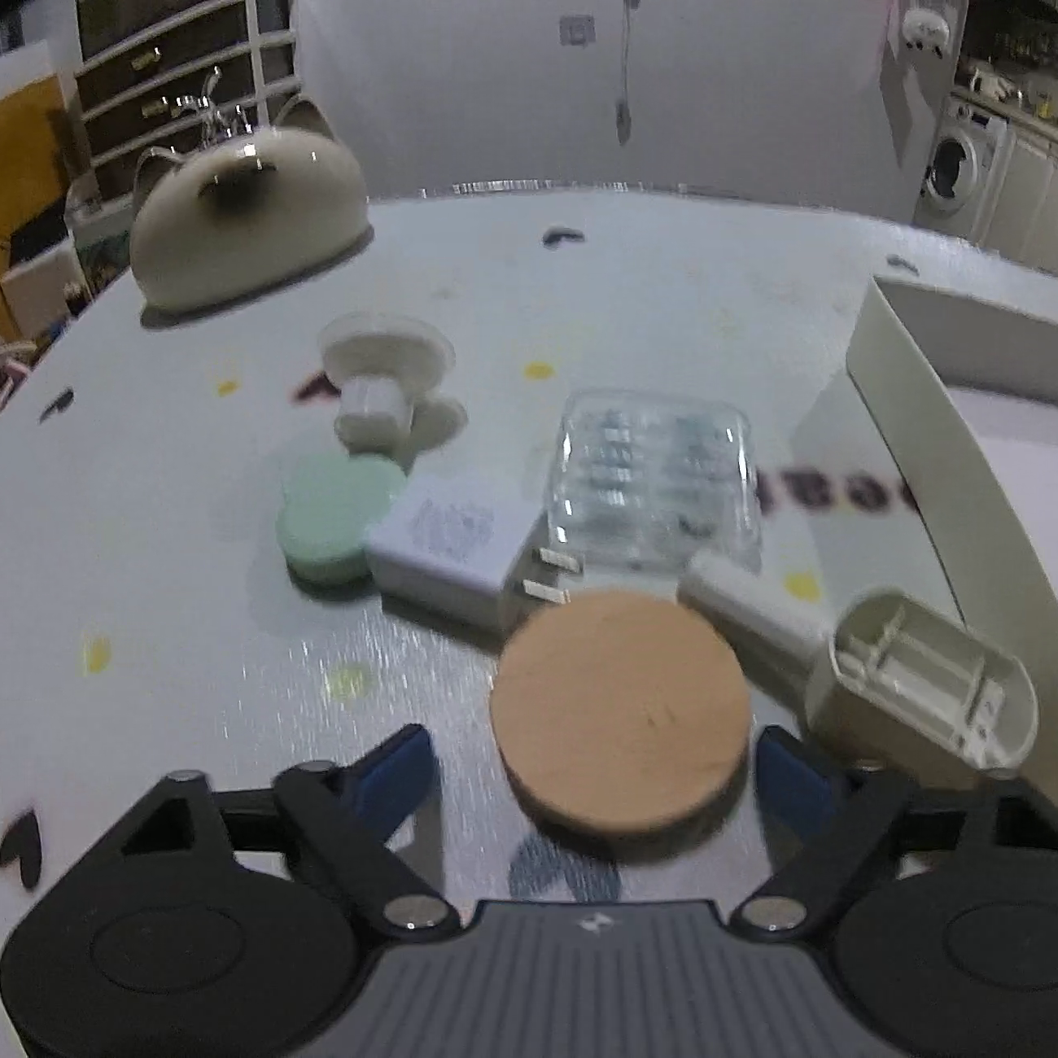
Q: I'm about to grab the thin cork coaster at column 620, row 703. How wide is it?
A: 6.5 centimetres
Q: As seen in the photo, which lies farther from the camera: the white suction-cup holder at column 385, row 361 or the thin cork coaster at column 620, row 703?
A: the white suction-cup holder
